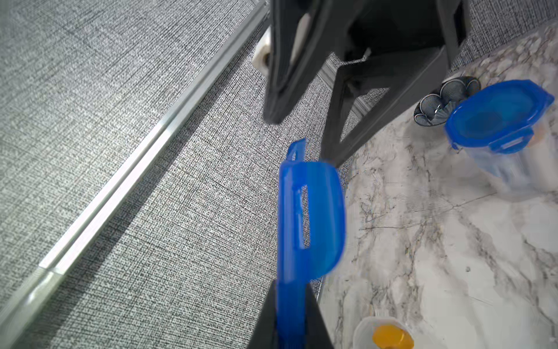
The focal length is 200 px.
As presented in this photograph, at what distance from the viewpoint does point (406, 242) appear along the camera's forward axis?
363 millimetres

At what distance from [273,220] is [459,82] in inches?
19.21

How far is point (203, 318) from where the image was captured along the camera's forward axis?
383 millimetres

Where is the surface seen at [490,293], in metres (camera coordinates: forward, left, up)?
(0.253, -0.266, -0.141)

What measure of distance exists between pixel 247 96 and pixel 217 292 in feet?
1.444

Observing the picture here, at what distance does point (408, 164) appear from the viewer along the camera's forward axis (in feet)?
1.466

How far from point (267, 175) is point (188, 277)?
10.61 inches

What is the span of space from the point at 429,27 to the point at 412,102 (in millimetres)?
30

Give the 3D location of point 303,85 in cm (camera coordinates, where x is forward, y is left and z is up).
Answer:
(8.7, -0.8, 3.9)

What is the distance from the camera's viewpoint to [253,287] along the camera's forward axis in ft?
1.452

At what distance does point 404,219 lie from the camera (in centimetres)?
39.0

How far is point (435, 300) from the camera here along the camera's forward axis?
0.290 metres

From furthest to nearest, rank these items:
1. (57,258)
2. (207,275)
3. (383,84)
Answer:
(207,275) > (57,258) > (383,84)

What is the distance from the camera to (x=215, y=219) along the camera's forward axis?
428mm

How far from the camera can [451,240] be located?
31.3cm

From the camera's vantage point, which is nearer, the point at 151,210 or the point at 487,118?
the point at 487,118

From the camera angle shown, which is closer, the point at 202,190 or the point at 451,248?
the point at 451,248
